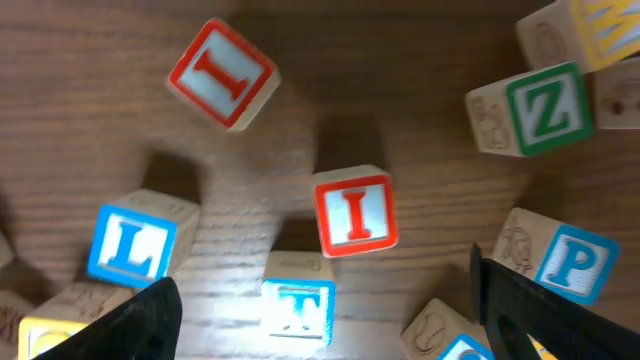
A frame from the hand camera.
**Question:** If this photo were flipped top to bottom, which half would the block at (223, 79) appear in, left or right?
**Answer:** Left.

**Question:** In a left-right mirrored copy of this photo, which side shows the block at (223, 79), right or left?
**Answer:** Right.

